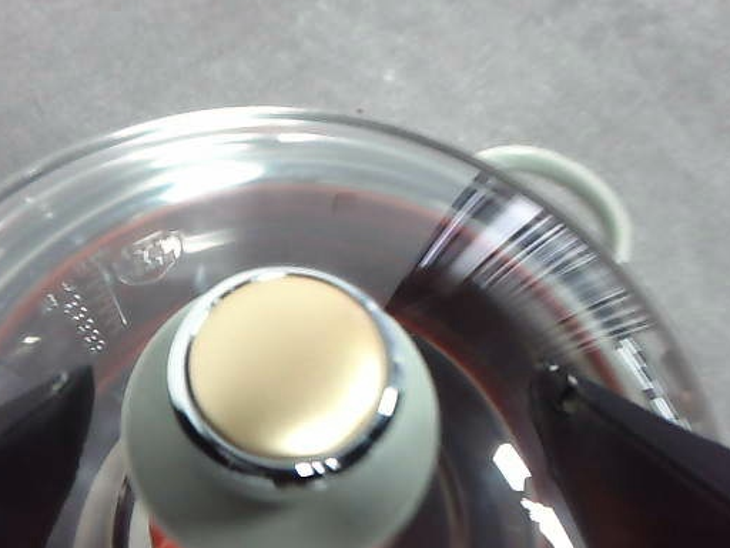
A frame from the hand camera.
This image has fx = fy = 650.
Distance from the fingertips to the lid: 0.119 meters.
